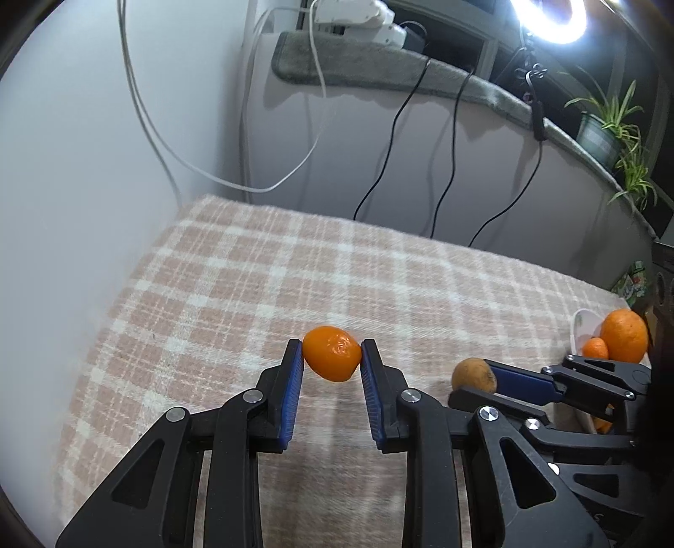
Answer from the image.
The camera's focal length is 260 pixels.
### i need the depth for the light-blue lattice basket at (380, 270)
No light-blue lattice basket in view, so I can't say.

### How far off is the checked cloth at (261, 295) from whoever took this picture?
Roughly 0.179 m from the viewpoint.

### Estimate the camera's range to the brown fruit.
Estimated at 0.120 m.

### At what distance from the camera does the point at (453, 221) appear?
I'd estimate 0.445 m.

